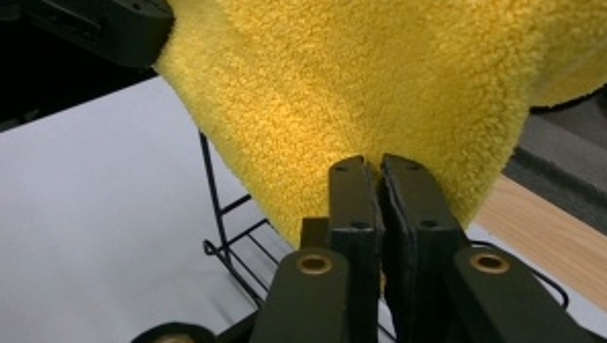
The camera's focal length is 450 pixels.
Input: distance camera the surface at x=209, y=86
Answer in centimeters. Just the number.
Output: 15.3
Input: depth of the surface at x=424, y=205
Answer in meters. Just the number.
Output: 0.081
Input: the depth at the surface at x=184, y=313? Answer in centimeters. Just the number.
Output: 31.9
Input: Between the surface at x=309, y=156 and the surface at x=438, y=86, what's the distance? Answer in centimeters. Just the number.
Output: 4.6
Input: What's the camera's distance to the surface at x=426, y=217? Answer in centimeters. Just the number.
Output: 7.7
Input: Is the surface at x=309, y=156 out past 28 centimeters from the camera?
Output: No
